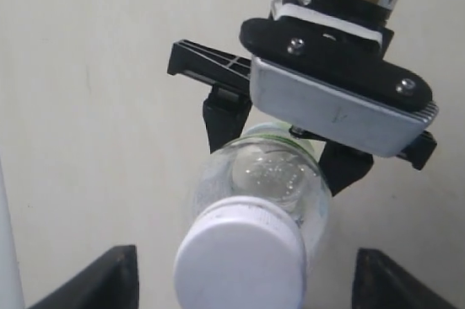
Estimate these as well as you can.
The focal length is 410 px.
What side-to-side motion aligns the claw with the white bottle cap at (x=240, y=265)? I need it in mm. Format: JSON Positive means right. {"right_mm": -3}
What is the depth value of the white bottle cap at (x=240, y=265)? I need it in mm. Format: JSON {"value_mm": 117}
